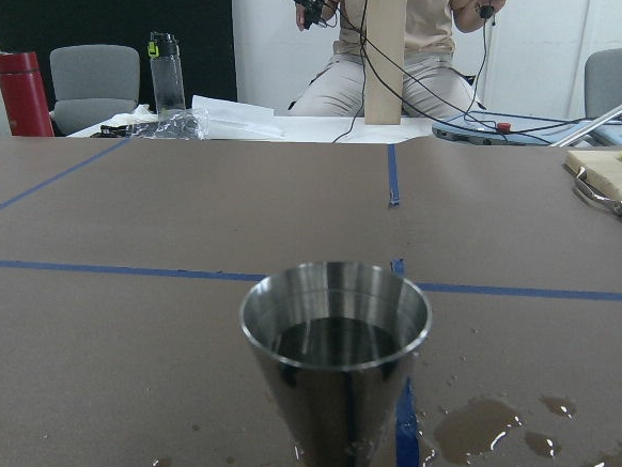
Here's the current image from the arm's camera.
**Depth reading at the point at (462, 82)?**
Around 1.513 metres.

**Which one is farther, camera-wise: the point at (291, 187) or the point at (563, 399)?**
The point at (291, 187).

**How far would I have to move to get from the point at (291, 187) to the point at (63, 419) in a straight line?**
Around 0.354 metres.

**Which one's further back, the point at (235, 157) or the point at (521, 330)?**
The point at (235, 157).

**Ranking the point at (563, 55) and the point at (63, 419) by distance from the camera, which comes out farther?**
The point at (563, 55).

